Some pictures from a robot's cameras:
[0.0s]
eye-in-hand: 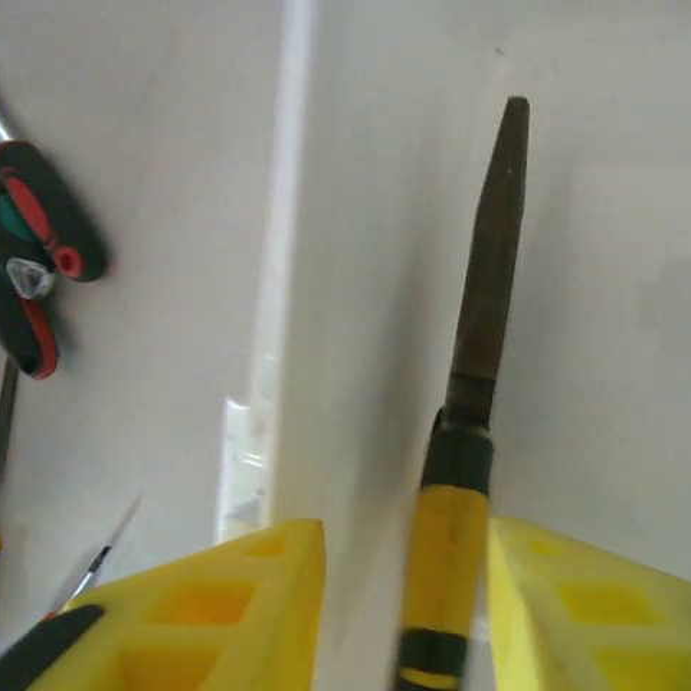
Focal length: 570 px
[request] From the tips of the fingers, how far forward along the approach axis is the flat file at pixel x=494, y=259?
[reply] Approximately 0.038m
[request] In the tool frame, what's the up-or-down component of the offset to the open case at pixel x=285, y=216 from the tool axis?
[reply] 0.051m up
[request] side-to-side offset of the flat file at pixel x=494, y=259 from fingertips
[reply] 0.017m right
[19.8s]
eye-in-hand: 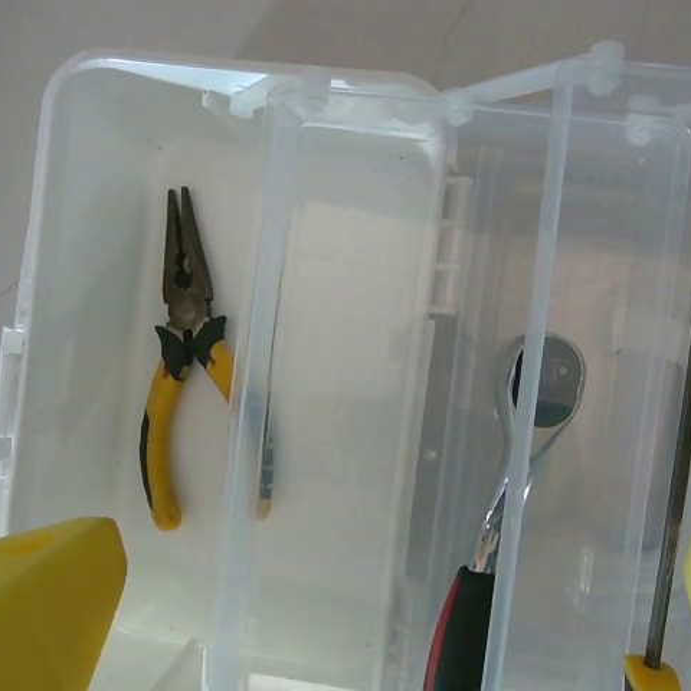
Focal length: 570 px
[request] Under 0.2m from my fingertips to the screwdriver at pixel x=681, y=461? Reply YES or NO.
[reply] YES
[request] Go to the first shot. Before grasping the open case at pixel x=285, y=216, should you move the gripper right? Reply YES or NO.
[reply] NO
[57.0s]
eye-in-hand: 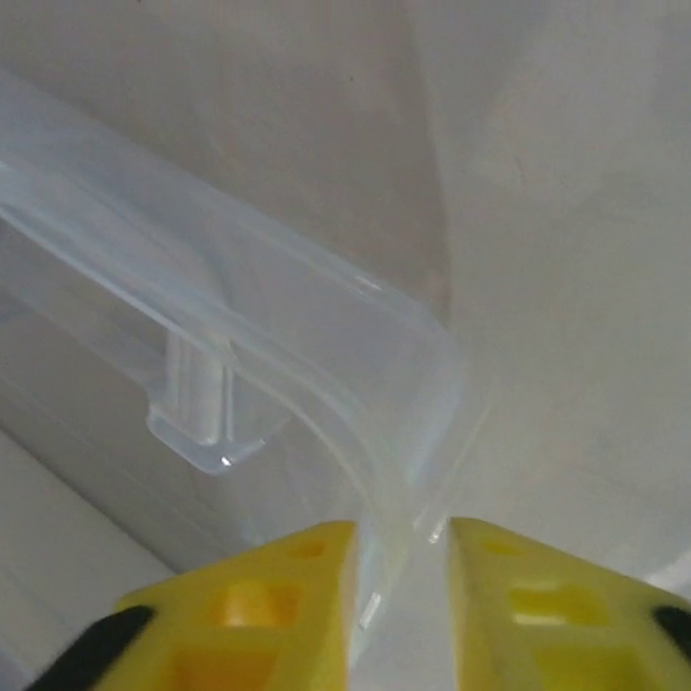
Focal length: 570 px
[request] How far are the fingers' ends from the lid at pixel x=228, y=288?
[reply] Approximately 0.084m
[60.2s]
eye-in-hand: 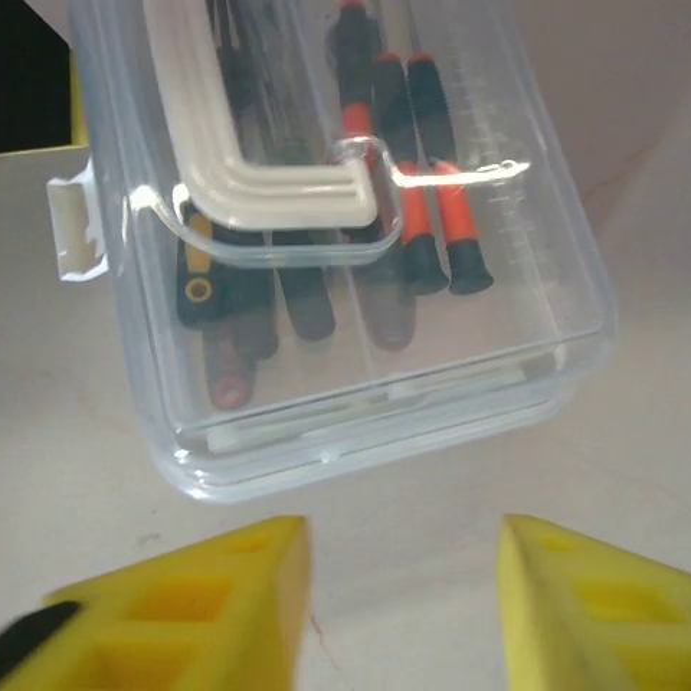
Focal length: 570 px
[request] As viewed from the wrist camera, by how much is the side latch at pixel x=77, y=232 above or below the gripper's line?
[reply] 0.005m up
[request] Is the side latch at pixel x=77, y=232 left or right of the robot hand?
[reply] Left
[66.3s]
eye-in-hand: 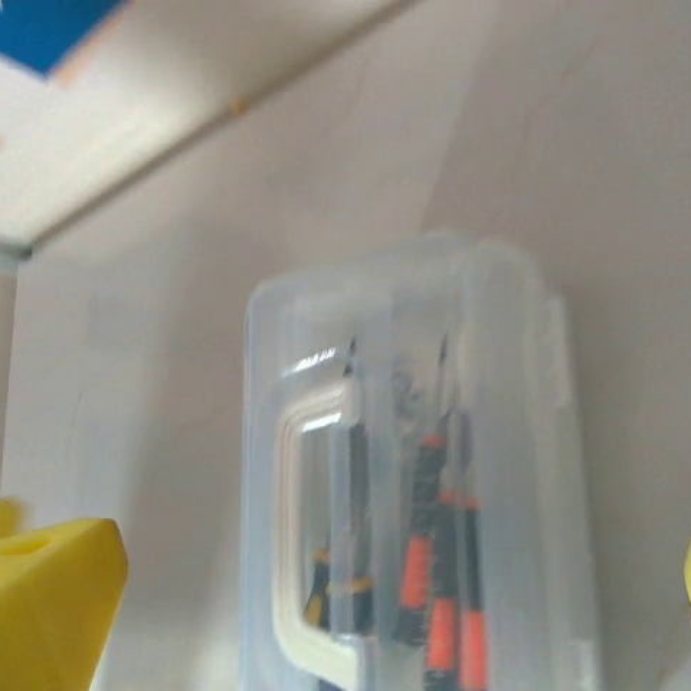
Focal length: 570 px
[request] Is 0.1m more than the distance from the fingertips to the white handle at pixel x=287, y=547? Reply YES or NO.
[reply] NO
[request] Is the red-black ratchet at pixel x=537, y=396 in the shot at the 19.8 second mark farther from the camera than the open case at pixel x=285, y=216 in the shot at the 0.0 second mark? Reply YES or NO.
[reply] YES
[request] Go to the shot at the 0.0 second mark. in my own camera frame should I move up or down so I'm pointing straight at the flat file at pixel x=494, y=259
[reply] Up
